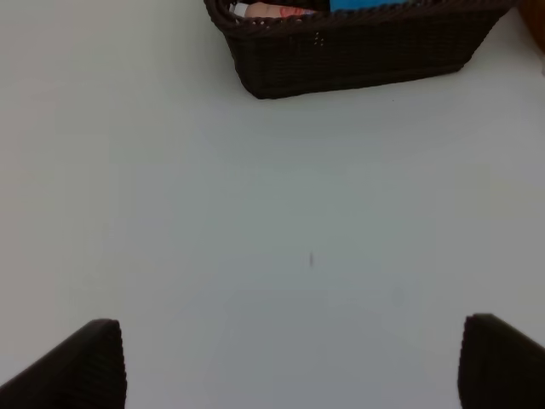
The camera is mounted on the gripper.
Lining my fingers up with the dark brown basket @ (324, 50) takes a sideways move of three centimetres right.
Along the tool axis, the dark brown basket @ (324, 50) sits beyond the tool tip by twenty-seven centimetres.
